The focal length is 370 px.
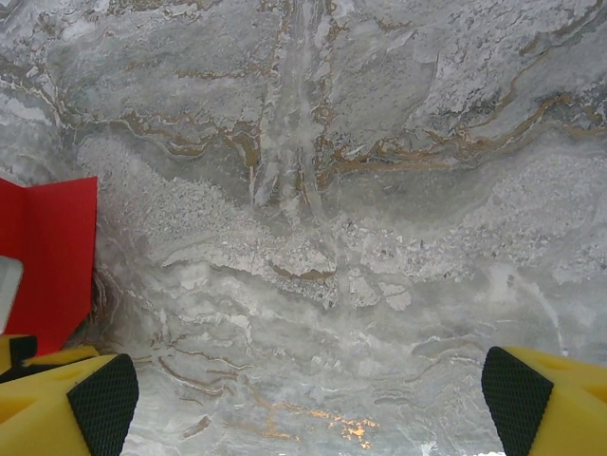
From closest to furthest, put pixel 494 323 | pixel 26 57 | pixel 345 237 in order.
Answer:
pixel 494 323 < pixel 345 237 < pixel 26 57

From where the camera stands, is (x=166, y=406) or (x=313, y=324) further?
(x=166, y=406)

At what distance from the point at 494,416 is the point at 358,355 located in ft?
0.327

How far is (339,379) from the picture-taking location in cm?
18.9

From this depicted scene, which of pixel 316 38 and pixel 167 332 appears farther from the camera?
pixel 167 332

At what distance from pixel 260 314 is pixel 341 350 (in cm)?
5.1

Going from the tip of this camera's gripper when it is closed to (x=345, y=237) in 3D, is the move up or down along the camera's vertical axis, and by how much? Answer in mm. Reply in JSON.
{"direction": "up", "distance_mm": 31}

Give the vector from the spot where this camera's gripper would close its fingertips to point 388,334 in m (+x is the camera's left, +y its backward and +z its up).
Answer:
(-0.040, -0.087, -0.016)

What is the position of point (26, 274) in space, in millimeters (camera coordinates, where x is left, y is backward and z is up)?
(221, -290, -36)

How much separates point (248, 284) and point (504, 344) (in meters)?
0.132

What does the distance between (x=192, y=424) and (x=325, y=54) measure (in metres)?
0.232

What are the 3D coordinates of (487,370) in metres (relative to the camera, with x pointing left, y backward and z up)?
(-0.046, -0.092, -0.036)

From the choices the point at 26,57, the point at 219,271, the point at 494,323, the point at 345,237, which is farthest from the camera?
the point at 26,57

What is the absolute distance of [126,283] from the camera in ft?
0.842

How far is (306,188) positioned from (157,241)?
0.369 ft

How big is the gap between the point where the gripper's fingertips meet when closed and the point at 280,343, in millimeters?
116

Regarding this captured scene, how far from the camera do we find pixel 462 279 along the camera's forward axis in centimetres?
16.8

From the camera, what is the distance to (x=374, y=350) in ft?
0.599

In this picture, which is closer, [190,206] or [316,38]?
[316,38]

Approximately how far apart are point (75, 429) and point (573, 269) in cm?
17.5

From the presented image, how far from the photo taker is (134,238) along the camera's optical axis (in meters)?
0.255

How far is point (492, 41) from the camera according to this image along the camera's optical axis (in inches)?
6.60

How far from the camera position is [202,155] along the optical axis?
0.234m

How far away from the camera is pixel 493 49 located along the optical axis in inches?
6.58

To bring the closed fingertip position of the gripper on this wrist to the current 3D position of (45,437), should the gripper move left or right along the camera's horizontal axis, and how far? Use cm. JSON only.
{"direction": "left", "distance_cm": 4.6}

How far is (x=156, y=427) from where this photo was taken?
0.238m

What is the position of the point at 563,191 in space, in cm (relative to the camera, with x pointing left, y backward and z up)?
(-10.8, -15.3, 1.5)
